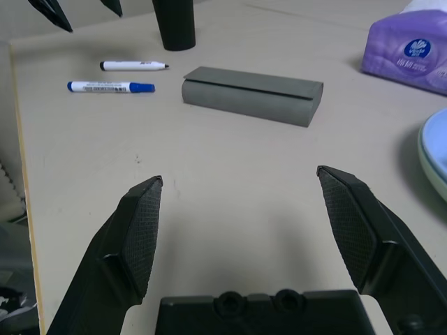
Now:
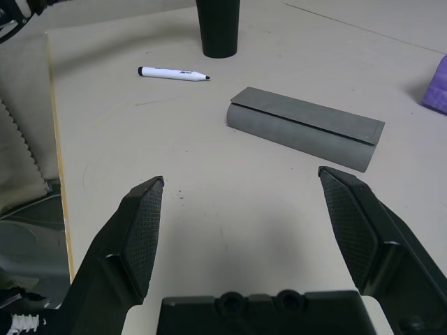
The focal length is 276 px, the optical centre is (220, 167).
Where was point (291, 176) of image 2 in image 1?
[242, 135]
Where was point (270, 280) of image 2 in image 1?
[219, 215]
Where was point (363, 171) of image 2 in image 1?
[306, 126]
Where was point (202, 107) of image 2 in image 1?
[161, 91]
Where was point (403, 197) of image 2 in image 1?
[341, 141]
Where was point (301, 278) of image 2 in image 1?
[248, 211]
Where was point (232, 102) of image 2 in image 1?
[186, 79]
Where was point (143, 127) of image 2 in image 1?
[105, 111]
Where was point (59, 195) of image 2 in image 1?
hidden
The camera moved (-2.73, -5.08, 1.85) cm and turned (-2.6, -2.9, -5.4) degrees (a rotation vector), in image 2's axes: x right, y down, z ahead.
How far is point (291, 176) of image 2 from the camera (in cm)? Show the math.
Same point in image 1: (242, 135)
Lens distortion: small
Corrected for the turn = (242, 135) rotated by (2.6, 2.9, 5.4) degrees = (260, 125)
Parallax in y = 125 - 176 = -51 px
Pixels from centre = 125 - 167 = -42 px
Depth = (focal length * move down - pixels from centre * move ahead) / parallax = (276 * (-5.08) - (-42) * 1.85) / (-51) = (-1402.08 - (-77.7)) / (-51) = -1324.38 / (-51) = 26.0 cm
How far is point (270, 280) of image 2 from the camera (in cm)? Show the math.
Same point in image 1: (219, 215)
Lens distortion: small
Corrected for the turn = (219, 215) rotated by (2.6, 2.9, 5.4) degrees = (229, 203)
Parallax in y = 203 - 280 = -77 px
Pixels from centre = 203 - 167 = 36 px
Depth = (focal length * move down - pixels from centre * move ahead) / parallax = (276 * (-5.08) - 36 * 1.85) / (-77) = (-1402.08 - 66.6) / (-77) = -1468.68 / (-77) = 19.1 cm
